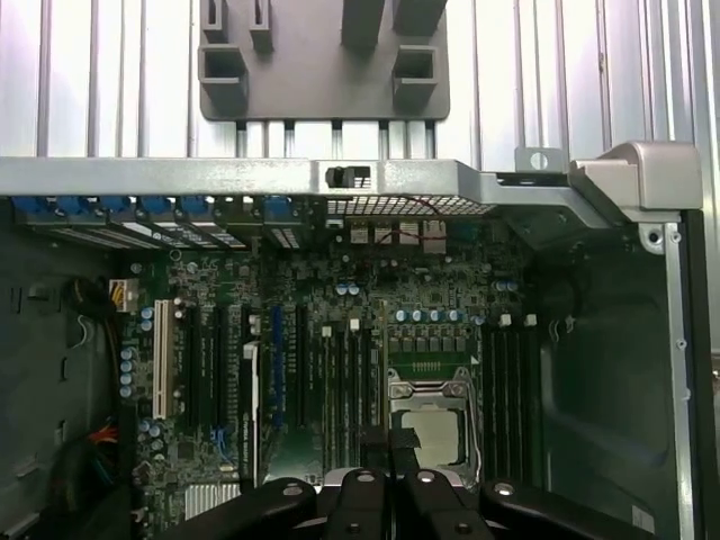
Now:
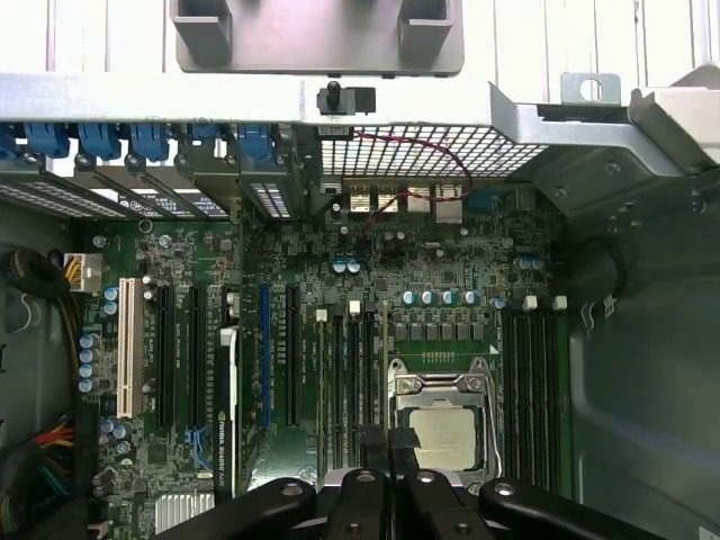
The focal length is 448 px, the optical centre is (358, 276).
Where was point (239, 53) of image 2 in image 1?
[254, 103]
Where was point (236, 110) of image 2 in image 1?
[263, 186]
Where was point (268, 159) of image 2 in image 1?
[286, 212]
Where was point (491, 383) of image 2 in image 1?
[472, 389]
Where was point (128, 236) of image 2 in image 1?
[160, 264]
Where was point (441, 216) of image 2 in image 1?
[428, 248]
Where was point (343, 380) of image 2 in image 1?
[345, 387]
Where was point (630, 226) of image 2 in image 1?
[583, 259]
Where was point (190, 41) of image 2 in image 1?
[214, 97]
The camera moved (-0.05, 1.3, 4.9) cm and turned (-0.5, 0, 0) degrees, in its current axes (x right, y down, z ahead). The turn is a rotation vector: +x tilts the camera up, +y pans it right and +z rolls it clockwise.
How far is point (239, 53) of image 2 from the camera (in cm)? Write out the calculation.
In image 1: (254, 103)
Lens distortion: small
With the camera's turn undone = (254, 103) rotated by (0.5, 0, 0) degrees = (254, 98)
Shift in y = 98 - 53 = 45 px
Pixels from centre = 98 - 276 = -178 px
Depth = (focal length × move down - pixels from centre × move ahead) / shift = (448 × 1.3 - (-178) × 4.9) / 45 = (582.4 - (-872.2)) / 45 = 1454.6 / 45 = 32.3 cm
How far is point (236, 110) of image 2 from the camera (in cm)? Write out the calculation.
In image 1: (263, 186)
Lens distortion: small
With the camera's turn undone = (263, 186) rotated by (0.5, 0, 0) degrees = (263, 182)
Shift in y = 182 - 110 = 72 px
Pixels from centre = 182 - 276 = -94 px
Depth = (focal length × move down - pixels from centre × move ahead) / shift = (448 × 1.3 - (-94) × 4.9) / 72 = (582.4 - (-460.6)) / 72 = 1043 / 72 = 14.5 cm
